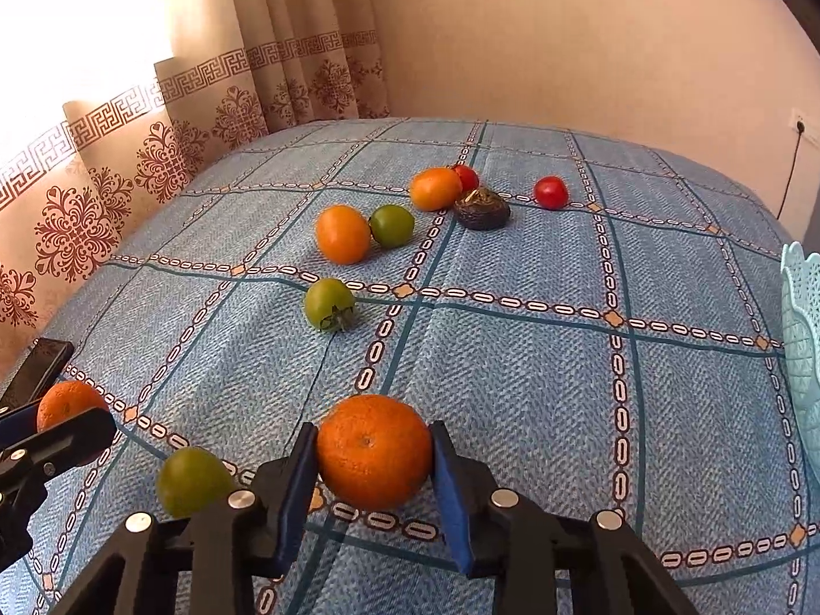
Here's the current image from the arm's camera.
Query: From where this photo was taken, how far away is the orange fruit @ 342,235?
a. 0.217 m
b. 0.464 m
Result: a.
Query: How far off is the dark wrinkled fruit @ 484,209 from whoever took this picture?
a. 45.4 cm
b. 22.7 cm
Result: b.
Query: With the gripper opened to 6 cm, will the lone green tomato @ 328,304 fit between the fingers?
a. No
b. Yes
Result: b.
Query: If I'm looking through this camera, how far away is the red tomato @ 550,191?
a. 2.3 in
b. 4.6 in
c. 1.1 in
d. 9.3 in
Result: d.
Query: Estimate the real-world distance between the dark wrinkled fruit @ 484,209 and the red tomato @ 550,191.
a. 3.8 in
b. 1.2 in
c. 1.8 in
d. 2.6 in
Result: d.
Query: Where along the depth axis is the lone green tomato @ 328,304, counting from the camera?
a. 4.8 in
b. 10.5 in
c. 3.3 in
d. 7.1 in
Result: d.
